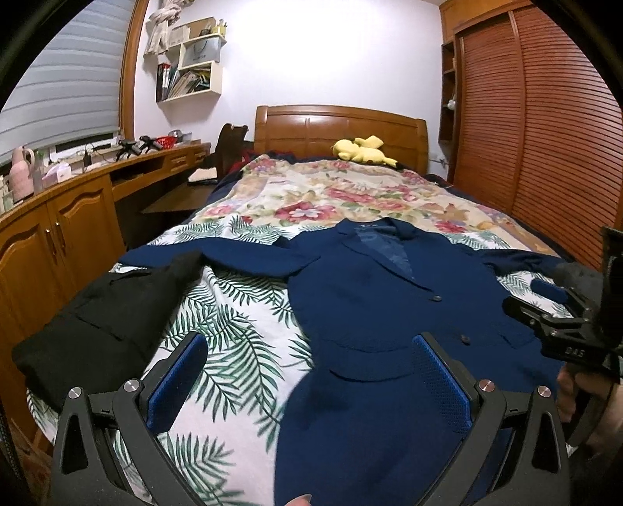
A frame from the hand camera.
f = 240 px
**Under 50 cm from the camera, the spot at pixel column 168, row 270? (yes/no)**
yes

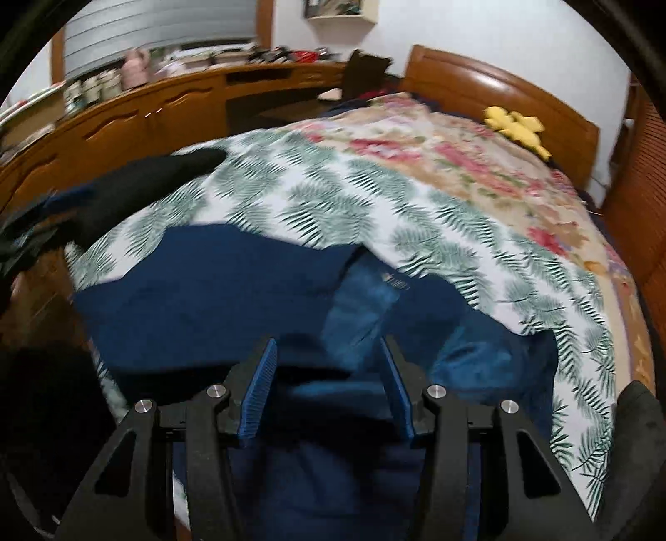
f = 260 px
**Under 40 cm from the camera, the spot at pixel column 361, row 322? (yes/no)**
yes

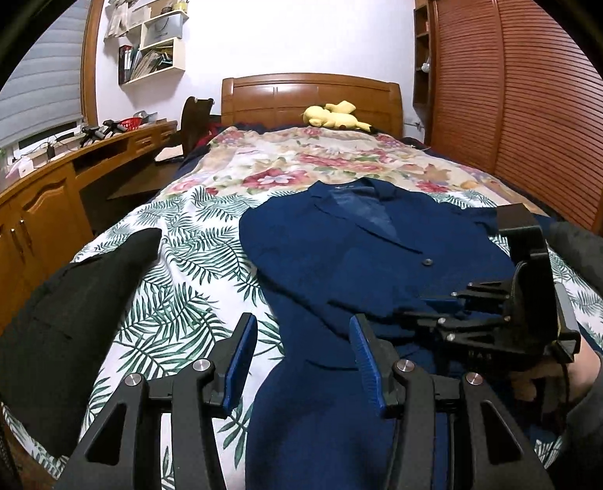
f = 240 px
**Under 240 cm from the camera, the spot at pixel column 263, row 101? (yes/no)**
yes

